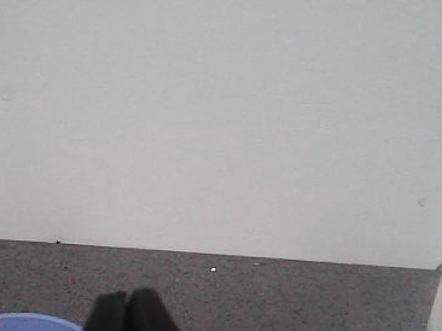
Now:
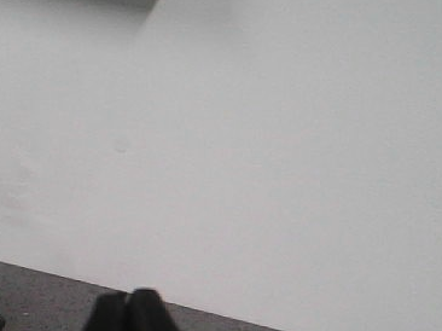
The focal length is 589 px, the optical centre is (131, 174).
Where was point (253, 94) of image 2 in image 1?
[132, 22]
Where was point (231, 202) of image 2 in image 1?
[128, 135]
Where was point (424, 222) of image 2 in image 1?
[312, 127]
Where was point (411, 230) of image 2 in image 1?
[301, 136]
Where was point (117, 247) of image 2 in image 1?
[22, 198]
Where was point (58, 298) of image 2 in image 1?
out of view
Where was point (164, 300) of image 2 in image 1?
[78, 243]
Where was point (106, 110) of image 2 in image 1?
out of view
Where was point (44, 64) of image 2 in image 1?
out of view
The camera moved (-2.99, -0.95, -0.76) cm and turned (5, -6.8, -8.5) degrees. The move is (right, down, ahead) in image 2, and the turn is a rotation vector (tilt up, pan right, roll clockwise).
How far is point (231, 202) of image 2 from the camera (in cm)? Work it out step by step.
Match in image 1: (128, 135)
Lens distortion: small
Corrected for the turn = (128, 135) rotated by (-5, 6.8, 8.5) degrees = (200, 191)
Parallax in x = 200 − 231 = -31 px
Pixels from centre = 200 − 131 = 69 px
Depth = (focal length × move right − pixels from centre × move ahead) ÷ parallax = (589 × (-2.99) − 69 × (-0.76)) ÷ (-31) = (-1761.11 − (-52.44)) ÷ (-31) = -1708.67 ÷ (-31) = 55.1 cm
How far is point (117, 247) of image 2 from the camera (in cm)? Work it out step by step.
Match in image 1: (22, 198)
Lens distortion: small
Corrected for the turn = (22, 198) rotated by (-5, 6.8, 8.5) degrees = (86, 238)
Parallax in x = 86 − 117 = -31 px
Pixels from centre = 86 − 131 = -45 px
Depth = (focal length × move right − pixels from centre × move ahead) ÷ parallax = (589 × (-2.99) − (-45) × (-0.76)) ÷ (-31) = (-1761.11 − 34.2) ÷ (-31) = -1795.31 ÷ (-31) = 57.9 cm
